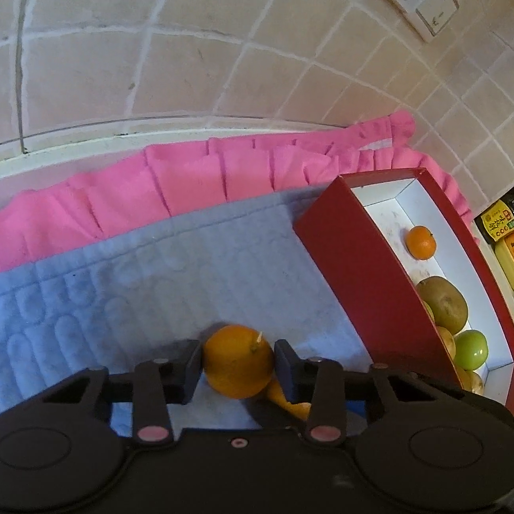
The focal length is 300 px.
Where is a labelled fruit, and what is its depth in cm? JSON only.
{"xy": [238, 363], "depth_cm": 13.7}
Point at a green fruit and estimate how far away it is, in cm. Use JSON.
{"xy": [471, 347], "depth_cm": 23.4}
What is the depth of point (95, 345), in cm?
14.0
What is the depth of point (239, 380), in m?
0.137
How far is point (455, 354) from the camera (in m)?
0.247
